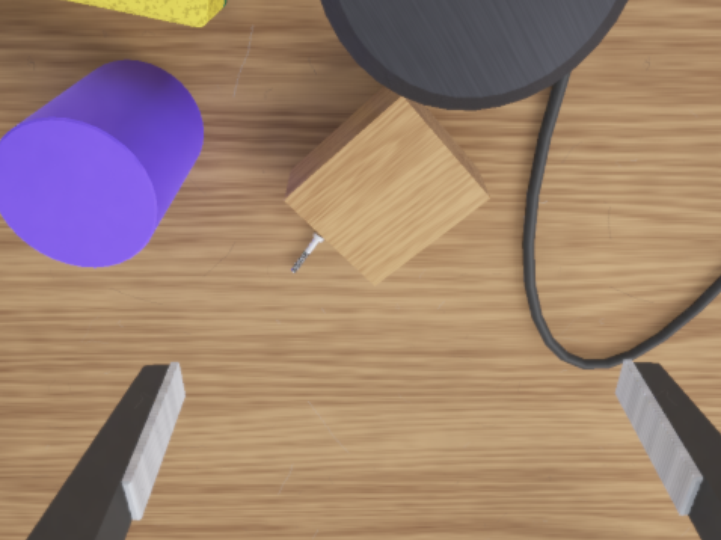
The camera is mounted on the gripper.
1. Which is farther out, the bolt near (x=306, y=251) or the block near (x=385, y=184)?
The bolt.
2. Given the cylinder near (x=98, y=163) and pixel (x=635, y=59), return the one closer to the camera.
The cylinder near (x=98, y=163).
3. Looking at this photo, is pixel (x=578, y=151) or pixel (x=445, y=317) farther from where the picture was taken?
Pixel (x=445, y=317).
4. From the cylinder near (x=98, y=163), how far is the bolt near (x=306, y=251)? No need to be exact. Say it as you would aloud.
One hundred twelve millimetres.
